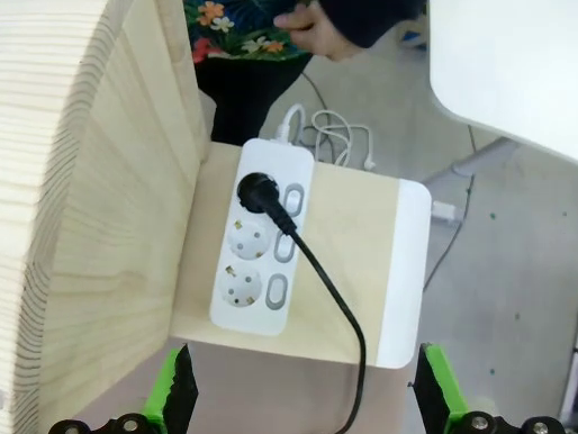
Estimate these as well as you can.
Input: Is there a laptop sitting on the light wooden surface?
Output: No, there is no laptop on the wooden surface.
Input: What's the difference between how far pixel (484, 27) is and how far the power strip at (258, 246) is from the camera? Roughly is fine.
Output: 20 centimetres
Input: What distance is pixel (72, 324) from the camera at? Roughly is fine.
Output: 14 centimetres
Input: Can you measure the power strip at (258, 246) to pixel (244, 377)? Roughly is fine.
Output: 16 centimetres
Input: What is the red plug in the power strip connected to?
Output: The plug in the power strip is black, not red, and its cord runs out of view at the bottom of the photo.
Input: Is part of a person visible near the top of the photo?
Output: Yes, a person's hand and part of their clothing can be seen near the top.
